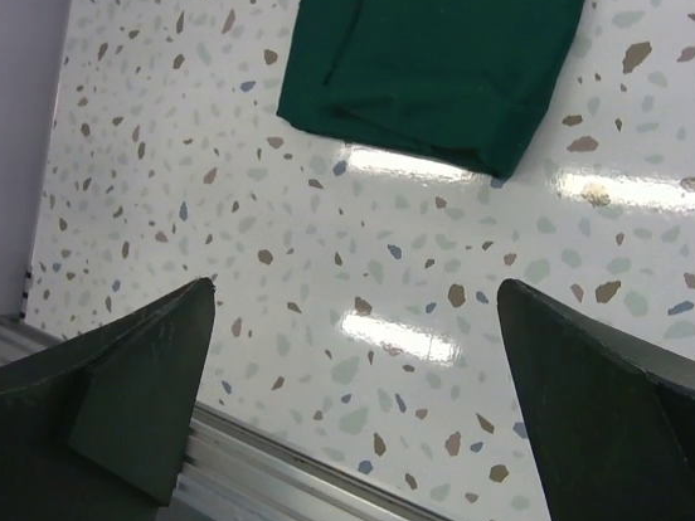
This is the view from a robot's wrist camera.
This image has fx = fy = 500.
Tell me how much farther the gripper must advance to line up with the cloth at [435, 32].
about 0.293m

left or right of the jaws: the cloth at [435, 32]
right

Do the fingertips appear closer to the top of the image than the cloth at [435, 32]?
no

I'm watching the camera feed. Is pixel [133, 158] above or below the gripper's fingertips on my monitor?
above

